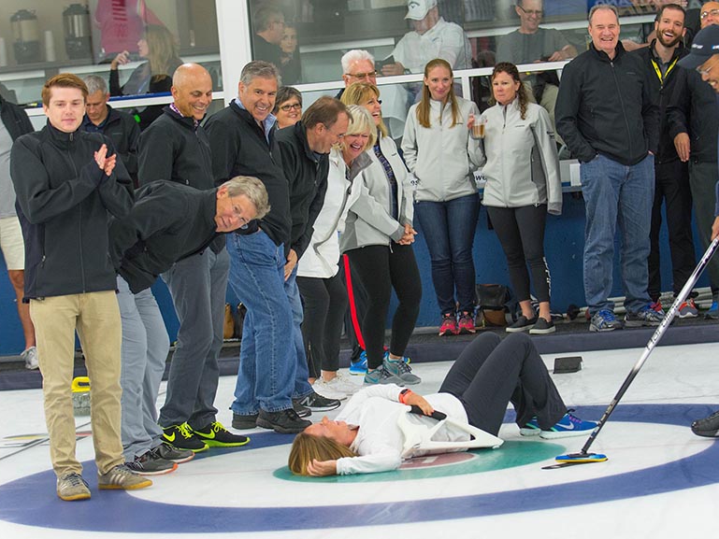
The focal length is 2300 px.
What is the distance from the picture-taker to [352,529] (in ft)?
24.6

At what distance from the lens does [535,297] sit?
16570mm

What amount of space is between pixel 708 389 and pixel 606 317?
3562 millimetres

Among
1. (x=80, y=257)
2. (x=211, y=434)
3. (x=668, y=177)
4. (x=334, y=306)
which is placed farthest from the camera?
(x=668, y=177)

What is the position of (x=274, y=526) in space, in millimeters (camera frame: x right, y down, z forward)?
(-287, 867, 7756)

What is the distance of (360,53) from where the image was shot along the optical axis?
15.0 meters

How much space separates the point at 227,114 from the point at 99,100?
156 inches

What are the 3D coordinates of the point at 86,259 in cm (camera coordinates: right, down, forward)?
(-103, -4, 872)

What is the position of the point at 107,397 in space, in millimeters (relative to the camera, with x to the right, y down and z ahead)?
(-985, 502, 9015)

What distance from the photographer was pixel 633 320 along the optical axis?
15176 millimetres

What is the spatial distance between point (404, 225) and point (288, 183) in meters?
2.24

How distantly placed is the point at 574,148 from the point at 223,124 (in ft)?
14.7

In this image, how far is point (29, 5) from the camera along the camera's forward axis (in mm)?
17814

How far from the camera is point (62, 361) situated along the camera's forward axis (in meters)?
8.77

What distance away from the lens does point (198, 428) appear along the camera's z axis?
10.8m

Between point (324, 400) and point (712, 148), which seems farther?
point (712, 148)

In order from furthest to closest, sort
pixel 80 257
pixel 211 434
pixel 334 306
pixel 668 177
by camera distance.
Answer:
pixel 668 177
pixel 334 306
pixel 211 434
pixel 80 257

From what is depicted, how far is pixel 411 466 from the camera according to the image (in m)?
9.18

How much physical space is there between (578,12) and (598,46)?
2088mm

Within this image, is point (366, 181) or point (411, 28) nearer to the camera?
point (366, 181)

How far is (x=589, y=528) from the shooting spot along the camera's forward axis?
7011 millimetres

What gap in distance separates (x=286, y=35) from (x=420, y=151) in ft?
6.45

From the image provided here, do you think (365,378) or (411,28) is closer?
(365,378)
